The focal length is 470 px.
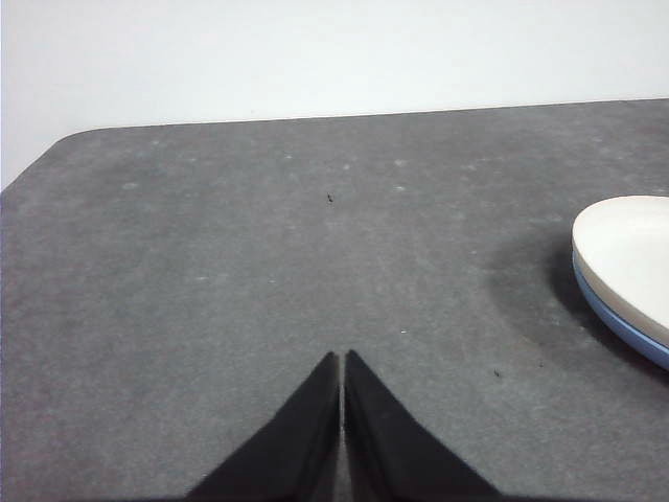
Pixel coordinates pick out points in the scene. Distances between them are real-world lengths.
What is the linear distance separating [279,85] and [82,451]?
0.562m

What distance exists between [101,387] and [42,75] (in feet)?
1.800

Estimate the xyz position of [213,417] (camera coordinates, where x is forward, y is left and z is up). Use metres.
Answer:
(0.255, 0.069, -0.089)

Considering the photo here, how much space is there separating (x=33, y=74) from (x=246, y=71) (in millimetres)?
280

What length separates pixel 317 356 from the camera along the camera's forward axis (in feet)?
0.961

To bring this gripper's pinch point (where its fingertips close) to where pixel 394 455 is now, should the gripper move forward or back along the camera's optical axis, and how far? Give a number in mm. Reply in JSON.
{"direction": "back", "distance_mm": 47}

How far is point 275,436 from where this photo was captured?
0.270 ft

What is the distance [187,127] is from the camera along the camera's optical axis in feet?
2.244

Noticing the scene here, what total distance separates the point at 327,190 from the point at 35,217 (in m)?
0.283

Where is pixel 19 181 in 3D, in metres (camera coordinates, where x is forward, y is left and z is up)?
(0.529, 0.358, 0.078)

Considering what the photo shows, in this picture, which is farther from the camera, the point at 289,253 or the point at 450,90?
the point at 450,90

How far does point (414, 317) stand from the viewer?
0.322m

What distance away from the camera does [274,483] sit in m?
0.070

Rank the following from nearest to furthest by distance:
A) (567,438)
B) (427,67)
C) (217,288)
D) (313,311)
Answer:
(567,438), (313,311), (217,288), (427,67)

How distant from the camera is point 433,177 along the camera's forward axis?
0.522 meters

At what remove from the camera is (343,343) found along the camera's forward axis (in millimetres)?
302

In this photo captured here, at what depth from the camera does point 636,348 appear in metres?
0.274

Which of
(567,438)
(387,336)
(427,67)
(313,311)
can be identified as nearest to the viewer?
(567,438)

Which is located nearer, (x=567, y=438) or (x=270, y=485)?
(x=270, y=485)

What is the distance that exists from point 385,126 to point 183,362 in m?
0.484

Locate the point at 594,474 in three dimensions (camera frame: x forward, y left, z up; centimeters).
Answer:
(22.4, -11.9, -10.5)

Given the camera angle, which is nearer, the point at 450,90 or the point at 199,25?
the point at 199,25

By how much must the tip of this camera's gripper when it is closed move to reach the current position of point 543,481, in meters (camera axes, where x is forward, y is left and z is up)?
(0.098, -0.092, -0.077)

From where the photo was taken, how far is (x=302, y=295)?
1.130 feet

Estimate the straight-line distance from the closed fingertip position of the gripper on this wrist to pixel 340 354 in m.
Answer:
0.174

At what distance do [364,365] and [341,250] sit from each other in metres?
0.284

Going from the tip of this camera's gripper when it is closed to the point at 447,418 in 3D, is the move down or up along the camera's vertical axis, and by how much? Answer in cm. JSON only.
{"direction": "down", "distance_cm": 5.9}
